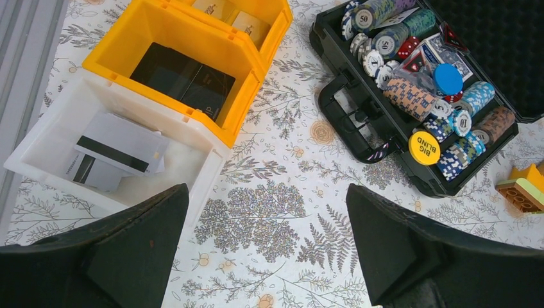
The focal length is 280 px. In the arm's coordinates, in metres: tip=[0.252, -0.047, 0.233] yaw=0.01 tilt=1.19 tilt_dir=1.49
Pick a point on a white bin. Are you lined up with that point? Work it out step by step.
White bin: pixel (184, 131)
Where the gripper would land if it went straight down: (231, 221)
Gap right in the picture ≈ -0.065 m
Gap up in the picture ≈ 0.098 m
Picture right, in the arm's axes = (cos(yaw), sin(yaw)) = (cos(0.01), sin(0.01)) = (1.000, 0.010)
Picture up, in the arm's axes = (-sin(yaw), cos(yaw)) = (-0.010, 1.000)
Move = gap right * picture right + gap up * picture up = -0.065 * (1.000, 0.010) + 0.098 * (-0.010, 1.000) = (-0.066, 0.097) m
Target = tip + move = (0.252, -0.047) + (-0.066, 0.097) = (0.186, 0.050) m
Distance to move = sqrt((-0.066)^2 + 0.097^2) = 0.117 m
Lined up (within 0.02 m)? 0.117 >= 0.02, so no
